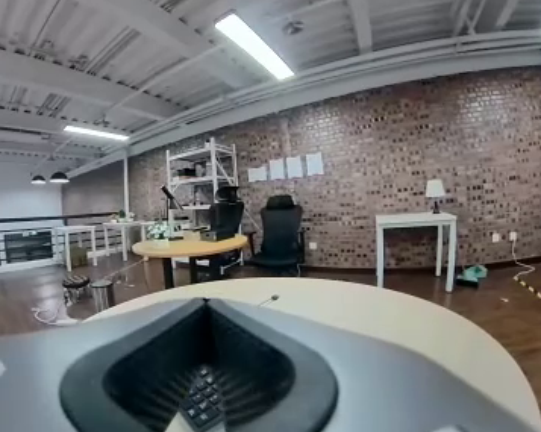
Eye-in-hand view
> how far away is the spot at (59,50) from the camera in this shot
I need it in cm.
about 142.1 centimeters
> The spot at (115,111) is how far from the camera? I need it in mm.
about 3178 millimeters
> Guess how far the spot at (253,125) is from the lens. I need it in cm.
about 338.4 centimeters
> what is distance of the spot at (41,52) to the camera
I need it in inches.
about 51.0 inches
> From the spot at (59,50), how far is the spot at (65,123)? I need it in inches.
about 88.0 inches
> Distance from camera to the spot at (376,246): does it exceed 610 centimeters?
no
